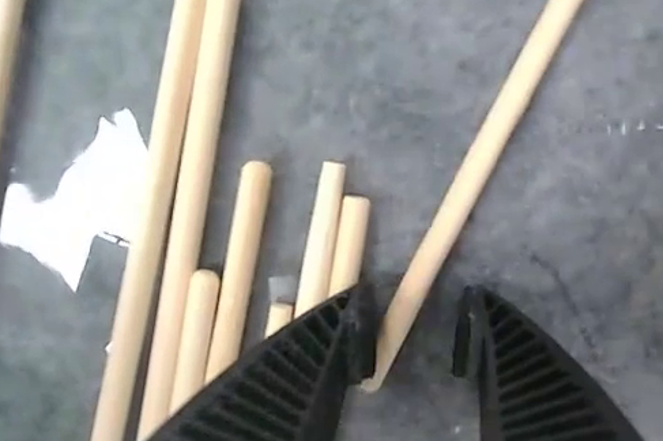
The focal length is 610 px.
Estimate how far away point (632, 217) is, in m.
0.123
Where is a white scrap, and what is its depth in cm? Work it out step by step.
Position in the image: (70, 213)
Endpoints: (25, 252), (146, 147)
Apparent size = sqrt((146 - 25)**2 + (252 - 147)**2) = 160 px
Physical size ~ 3.3 cm
Distance = focal length * physical size / apparent size = 610 * 3.3 / 160 = 12.6 cm
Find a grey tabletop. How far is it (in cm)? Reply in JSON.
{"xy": [614, 233], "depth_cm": 12.3}
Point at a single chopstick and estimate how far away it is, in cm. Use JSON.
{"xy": [498, 129], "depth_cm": 11.9}
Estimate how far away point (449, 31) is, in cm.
12.0
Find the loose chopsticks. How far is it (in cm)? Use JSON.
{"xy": [180, 165], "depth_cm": 11.9}
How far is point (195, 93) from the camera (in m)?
0.117
